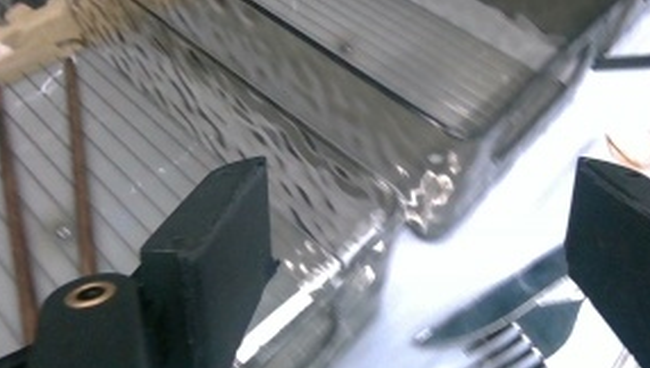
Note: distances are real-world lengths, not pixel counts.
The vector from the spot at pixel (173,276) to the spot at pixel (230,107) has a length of 14.7 centimeters.
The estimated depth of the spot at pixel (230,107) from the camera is 20.8 centimeters.
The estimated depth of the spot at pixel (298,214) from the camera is 22.2 centimeters.
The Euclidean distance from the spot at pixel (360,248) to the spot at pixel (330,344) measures 5.4 centimeters.
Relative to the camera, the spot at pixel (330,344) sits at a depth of 18.0 centimeters.
